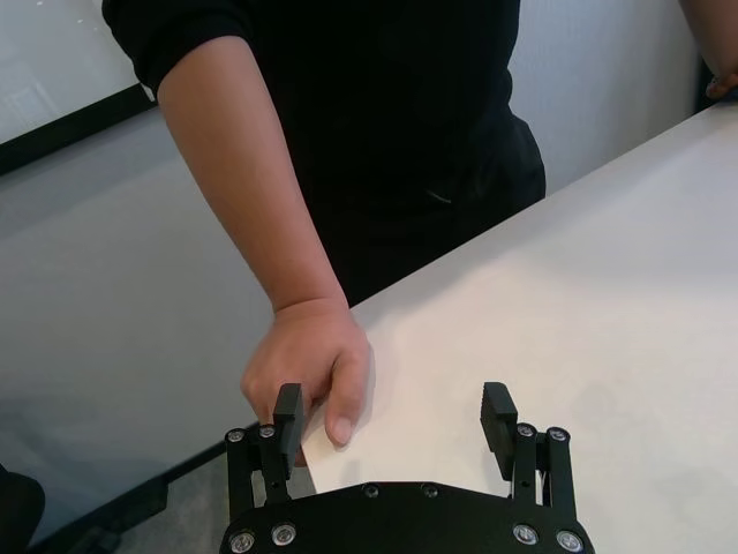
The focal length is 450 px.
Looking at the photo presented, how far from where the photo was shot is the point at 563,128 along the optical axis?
1.409 metres

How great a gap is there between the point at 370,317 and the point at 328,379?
95 millimetres

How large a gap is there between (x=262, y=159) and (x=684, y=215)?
0.319 metres

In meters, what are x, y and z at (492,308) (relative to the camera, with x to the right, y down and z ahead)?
(0.094, 0.020, 0.328)

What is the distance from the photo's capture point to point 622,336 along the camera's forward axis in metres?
0.264

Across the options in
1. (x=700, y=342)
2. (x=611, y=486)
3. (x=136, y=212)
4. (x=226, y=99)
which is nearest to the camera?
(x=611, y=486)

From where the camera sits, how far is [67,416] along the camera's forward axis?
4.270 feet

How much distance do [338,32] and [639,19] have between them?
1.346 meters

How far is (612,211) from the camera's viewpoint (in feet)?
1.235

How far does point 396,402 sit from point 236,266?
3.553 ft

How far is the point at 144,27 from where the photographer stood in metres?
0.329

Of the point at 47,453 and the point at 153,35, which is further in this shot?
the point at 47,453

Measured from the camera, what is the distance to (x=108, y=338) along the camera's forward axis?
125.3cm

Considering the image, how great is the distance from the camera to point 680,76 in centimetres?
146.3

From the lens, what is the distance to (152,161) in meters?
1.110

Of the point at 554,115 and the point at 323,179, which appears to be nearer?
the point at 323,179

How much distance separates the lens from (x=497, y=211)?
649 millimetres

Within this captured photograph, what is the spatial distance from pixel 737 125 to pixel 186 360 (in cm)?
135.5

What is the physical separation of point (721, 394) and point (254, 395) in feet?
0.852

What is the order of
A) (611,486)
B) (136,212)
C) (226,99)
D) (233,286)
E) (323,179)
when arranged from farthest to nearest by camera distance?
(233,286) → (136,212) → (323,179) → (226,99) → (611,486)

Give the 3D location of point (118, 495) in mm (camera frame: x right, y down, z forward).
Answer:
(-824, 718, 1503)

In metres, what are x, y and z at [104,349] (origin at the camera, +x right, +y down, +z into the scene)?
(-0.729, 0.189, 1.261)
